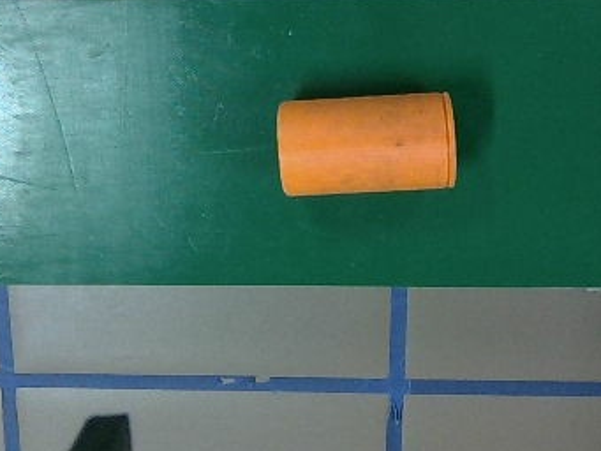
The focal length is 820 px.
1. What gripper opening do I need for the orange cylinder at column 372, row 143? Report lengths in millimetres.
It's about 45 mm across.
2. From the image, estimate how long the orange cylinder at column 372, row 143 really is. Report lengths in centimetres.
around 8.1 cm
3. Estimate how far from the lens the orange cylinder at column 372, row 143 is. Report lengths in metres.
0.376 m from the camera.
